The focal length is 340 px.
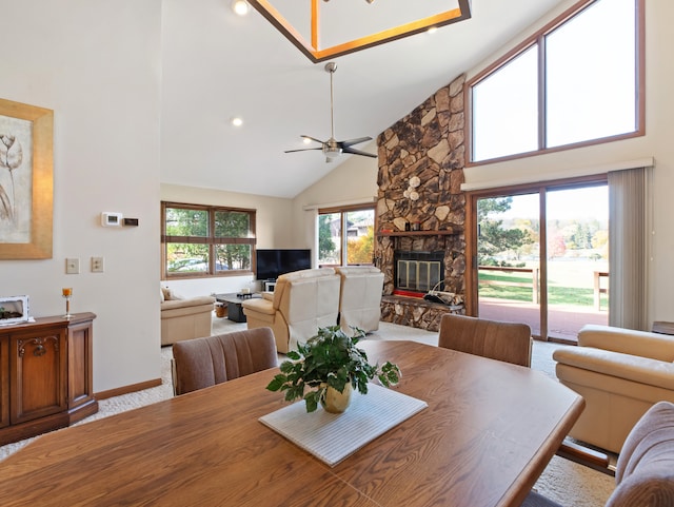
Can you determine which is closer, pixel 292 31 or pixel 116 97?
pixel 292 31

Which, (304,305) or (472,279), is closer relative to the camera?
(304,305)

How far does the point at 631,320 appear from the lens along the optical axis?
3.89 meters

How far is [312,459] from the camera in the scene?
35.1 inches

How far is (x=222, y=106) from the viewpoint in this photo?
5047 mm

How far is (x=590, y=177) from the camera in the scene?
4.27m

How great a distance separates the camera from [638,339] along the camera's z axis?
2.17 m

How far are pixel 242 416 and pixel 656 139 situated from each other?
16.6 feet

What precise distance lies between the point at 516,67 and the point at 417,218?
105 inches

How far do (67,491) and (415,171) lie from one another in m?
6.11

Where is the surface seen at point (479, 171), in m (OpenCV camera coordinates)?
(2.23, -1.28, 5.30)

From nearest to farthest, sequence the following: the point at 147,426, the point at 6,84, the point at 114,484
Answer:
the point at 114,484 → the point at 147,426 → the point at 6,84

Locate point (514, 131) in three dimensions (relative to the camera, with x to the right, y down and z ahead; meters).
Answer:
(2.64, -1.82, 5.04)

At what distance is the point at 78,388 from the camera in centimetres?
258

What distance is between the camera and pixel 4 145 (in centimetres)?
243

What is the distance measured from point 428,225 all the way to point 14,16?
5.38m

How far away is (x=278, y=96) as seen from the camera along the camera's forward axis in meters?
5.08

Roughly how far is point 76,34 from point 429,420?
3664mm

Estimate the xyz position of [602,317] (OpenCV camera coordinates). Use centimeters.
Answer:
(339, 82, 432)

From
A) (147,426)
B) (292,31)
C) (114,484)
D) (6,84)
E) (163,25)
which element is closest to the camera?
(114,484)

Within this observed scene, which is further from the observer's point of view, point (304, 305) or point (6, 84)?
point (304, 305)

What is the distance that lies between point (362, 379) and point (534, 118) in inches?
206

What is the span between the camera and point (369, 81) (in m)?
5.07
